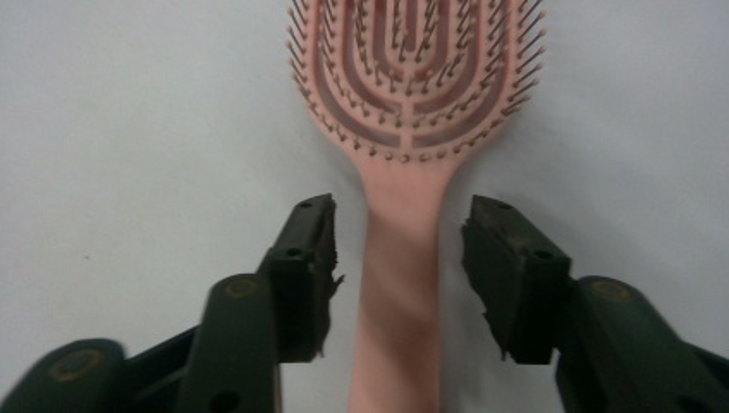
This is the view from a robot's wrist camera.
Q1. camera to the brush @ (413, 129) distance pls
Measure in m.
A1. The depth is 0.110 meters.

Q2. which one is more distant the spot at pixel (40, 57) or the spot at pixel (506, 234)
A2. The spot at pixel (40, 57), I'd say.

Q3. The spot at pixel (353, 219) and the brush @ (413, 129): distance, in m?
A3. The distance is about 0.035 meters.

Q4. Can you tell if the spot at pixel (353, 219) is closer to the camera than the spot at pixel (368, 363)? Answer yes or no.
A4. No.

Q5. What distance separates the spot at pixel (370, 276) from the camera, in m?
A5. Close to 0.091 meters.

